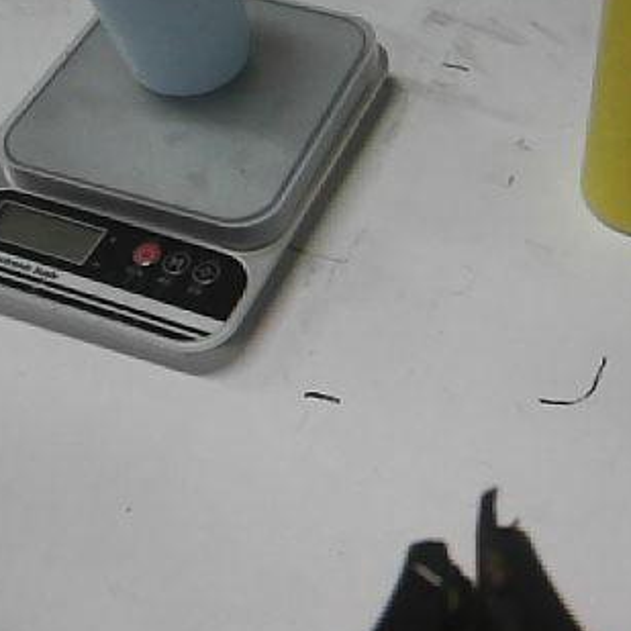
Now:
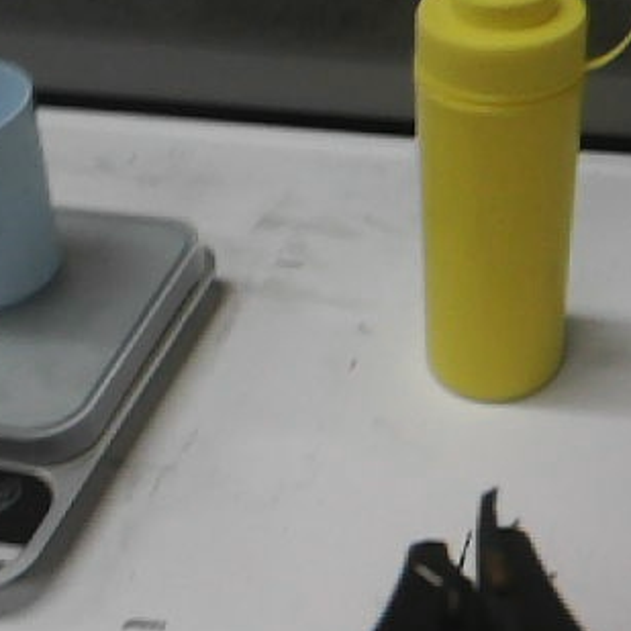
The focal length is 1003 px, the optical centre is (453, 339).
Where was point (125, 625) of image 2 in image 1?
[306, 395]
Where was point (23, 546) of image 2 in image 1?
[224, 321]
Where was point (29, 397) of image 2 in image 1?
[226, 187]
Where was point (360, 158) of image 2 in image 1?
out of view
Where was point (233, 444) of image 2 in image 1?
[397, 246]
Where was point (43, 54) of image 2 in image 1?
out of view
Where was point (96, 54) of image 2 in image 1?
out of view
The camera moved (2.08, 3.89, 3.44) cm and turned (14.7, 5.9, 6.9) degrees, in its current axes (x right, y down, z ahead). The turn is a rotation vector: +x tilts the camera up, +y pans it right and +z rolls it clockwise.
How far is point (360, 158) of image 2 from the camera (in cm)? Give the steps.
Same point in image 1: out of view, so can't triangulate
Depth ≈ 60.1 cm
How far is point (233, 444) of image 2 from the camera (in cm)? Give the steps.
Same point in image 1: (397, 246)
Lens distortion: small
Corrected for the turn = (397, 246) rotated by (-14.7, -5.9, -6.9) degrees = (296, 519)
Parallax in y = 519 - 444 = 75 px
Pixels from centre = 519 - 339 = 180 px
Depth = (focal length · move down - pixels from centre · move ahead) / parallax = (1003 · 3.89 - 180 · 3.44) / 75 = (3901.67 - 619.2) / 75 = 3282.47 / 75 = 43.8 cm
